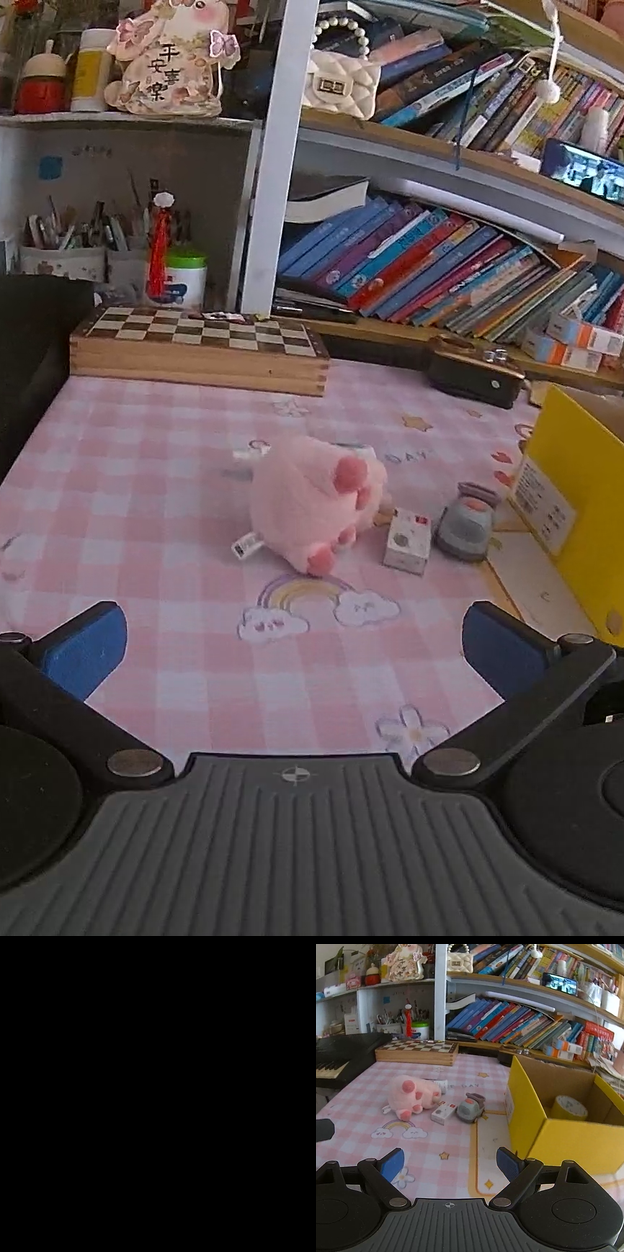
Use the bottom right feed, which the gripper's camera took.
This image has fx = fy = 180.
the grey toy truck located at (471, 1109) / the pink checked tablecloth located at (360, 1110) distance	9.7in
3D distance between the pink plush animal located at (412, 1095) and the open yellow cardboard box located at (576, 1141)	11.0in
